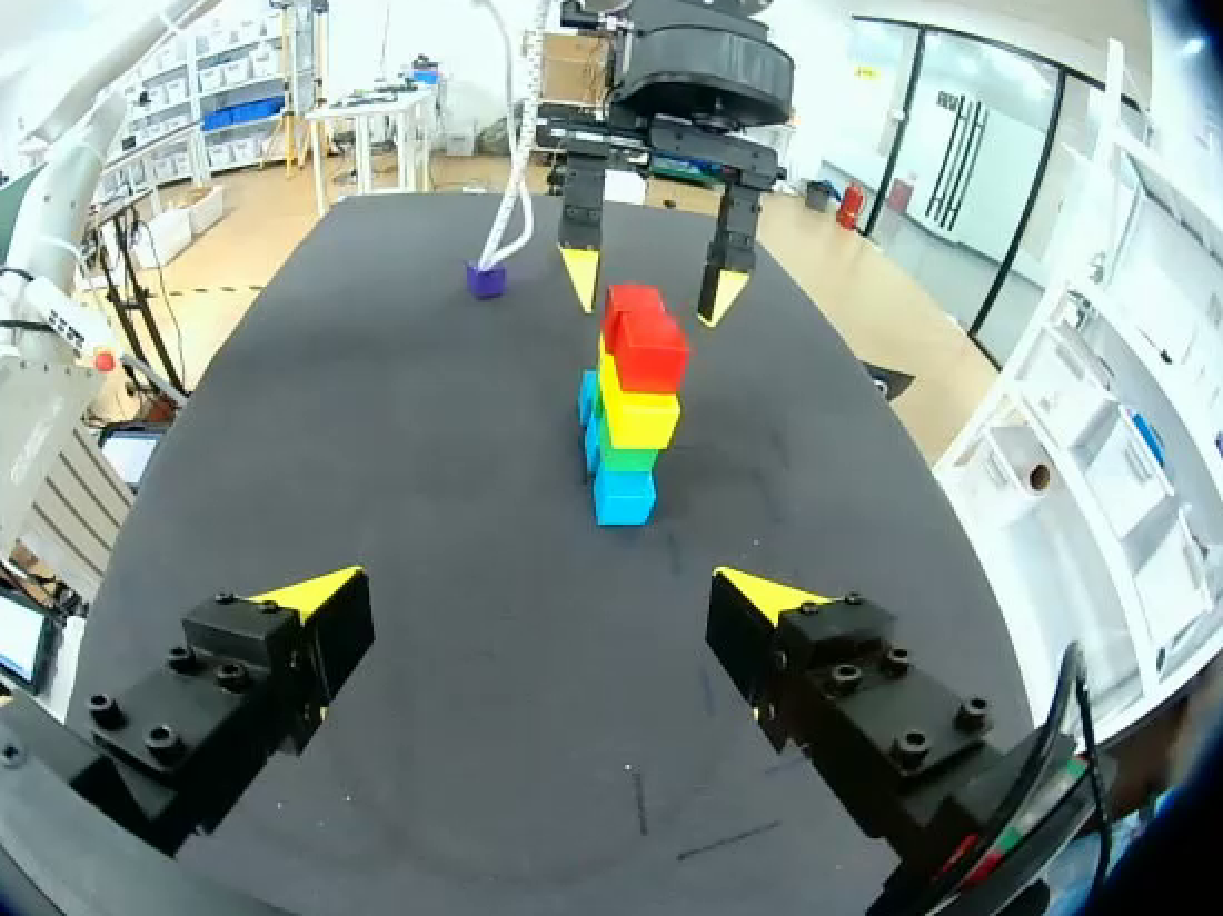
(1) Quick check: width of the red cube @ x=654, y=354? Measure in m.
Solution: around 0.037 metres
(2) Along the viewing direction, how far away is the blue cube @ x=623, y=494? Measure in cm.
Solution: around 26.9 centimetres
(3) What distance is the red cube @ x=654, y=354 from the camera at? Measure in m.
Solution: around 0.226 metres
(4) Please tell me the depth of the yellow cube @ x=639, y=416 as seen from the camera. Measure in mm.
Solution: around 238 millimetres
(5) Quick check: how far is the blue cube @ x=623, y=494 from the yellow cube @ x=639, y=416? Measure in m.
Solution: around 0.055 metres
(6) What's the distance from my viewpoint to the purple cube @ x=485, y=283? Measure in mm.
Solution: around 450 millimetres
